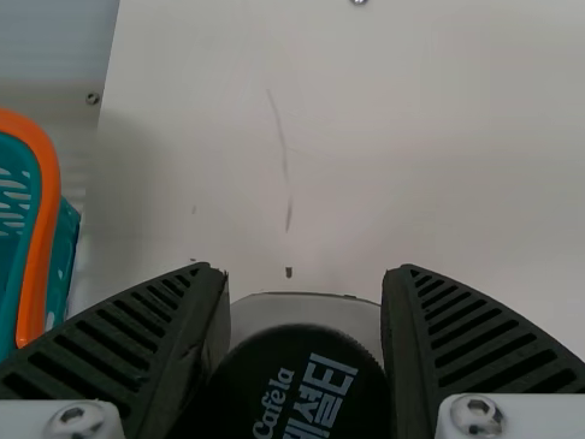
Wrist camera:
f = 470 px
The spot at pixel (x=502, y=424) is 21.2 cm above the tabletop.
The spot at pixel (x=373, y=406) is 18.3 cm above the tabletop.
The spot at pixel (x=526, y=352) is 19.6 cm above the tabletop.
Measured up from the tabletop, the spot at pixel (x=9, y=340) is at 6.3 cm.
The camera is 28.2 cm above the tabletop.
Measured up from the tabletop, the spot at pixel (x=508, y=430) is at 21.3 cm.
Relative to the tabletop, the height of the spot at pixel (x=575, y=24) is 0.0 cm.
